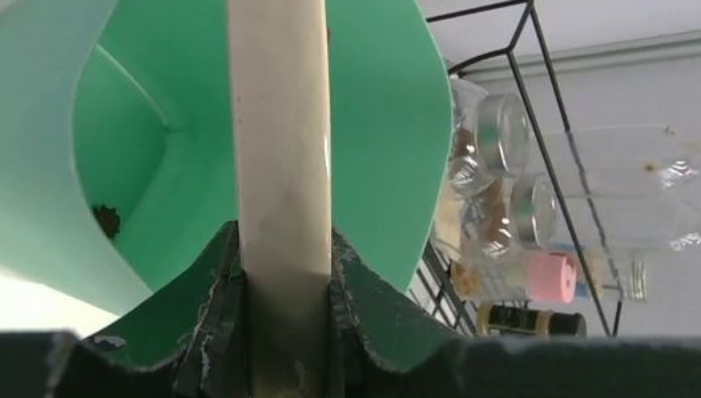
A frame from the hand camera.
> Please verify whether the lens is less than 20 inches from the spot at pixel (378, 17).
Yes
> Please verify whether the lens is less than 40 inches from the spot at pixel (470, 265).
Yes
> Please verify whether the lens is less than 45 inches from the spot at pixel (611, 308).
Yes
